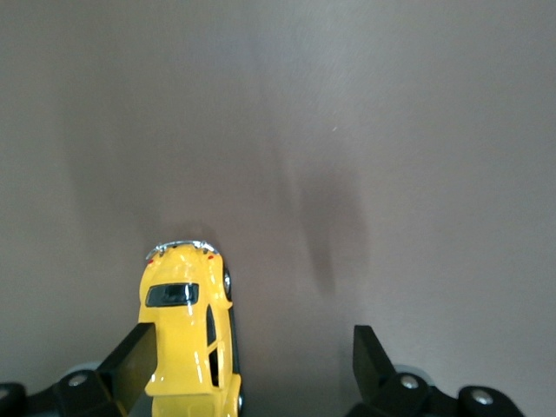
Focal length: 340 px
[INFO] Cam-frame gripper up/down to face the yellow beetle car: up
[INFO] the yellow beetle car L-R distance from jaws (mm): 34 to the left
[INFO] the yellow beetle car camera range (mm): 162
